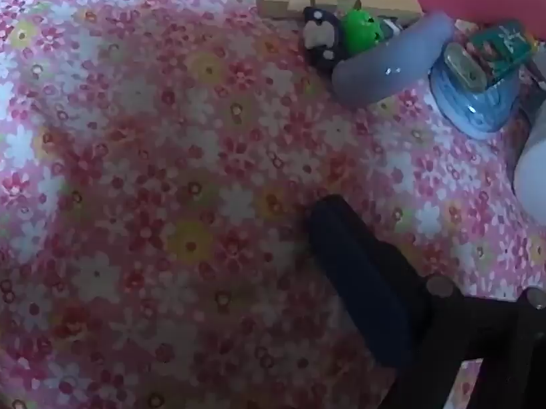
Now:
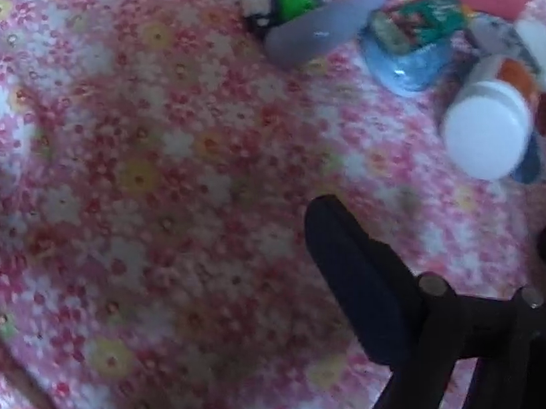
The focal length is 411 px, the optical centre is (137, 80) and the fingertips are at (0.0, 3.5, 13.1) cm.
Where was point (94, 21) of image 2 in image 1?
[134, 50]
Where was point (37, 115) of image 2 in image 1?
[67, 166]
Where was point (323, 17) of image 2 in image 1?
[394, 50]
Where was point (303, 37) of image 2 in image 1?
[374, 73]
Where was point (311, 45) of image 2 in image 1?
[383, 82]
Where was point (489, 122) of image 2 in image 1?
out of view
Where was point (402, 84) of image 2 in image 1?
[474, 124]
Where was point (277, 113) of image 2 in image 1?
[346, 163]
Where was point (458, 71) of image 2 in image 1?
[524, 107]
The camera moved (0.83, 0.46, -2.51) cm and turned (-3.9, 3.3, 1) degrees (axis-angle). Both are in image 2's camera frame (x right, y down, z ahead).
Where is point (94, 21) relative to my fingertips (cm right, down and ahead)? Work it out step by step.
In image 1: (134, 50)
Lens distortion: small
Corrected for the turn = (134, 50) rotated by (3.9, -3.3, -1) degrees = (109, 22)
Parallax in x = 109 - 94 = 15 px
Pixels from centre = 109 - 137 = -28 px
Depth = (focal length * move right - pixels from centre * move ahead) / parallax = (411 * 0.83 - (-28) * (-2.51)) / 15 = (341.13 - 70.28) / 15 = 270.85 / 15 = 18.1 cm
Right of the camera = (x - centre x) * depth / focal length = (94 - 137) * 18.1 / 411 = -1.9 cm
Down from the camera = (y - centre y) * depth / focal length = (21 - 80) * 18.1 / 411 = -2.6 cm
Offset = (right, down, depth) - fingertips = (-1.9, -2.6, 18.1) - (0.0, 3.5, 13.1) = (-1.9, -6.1, 5.0) cm
Would closing now pinch that exact spot? no
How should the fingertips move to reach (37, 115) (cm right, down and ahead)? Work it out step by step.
In image 1: (67, 166)
Lens distortion: small
Corrected for the turn = (67, 166) rotated by (3.9, -3.3, -1) degrees = (45, 139)
Parallax in y = 139 - 115 = 24 px
Pixels from centre = 139 - 80 = 59 px
Depth = (focal length * move down - pixels from centre * move ahead) / parallax = (411 * 0.46 - 59 * (-2.51)) / 24 = (189.06 - (-148.09)) / 24 = 337.15 / 24 = 14.0 cm
Right of the camera = (x - centre x) * depth / focal length = (37 - 137) * 14.0 / 411 = -3.4 cm
Down from the camera = (y - centre y) * depth / focal length = (115 - 80) * 14.0 / 411 = 1.2 cm
Offset = (right, down, depth) - fingertips = (-3.4, 1.2, 14.0) - (0.0, 3.5, 13.1) = (-3.4, -2.3, 0.9) cm
Would closing now pinch that exact spot? no
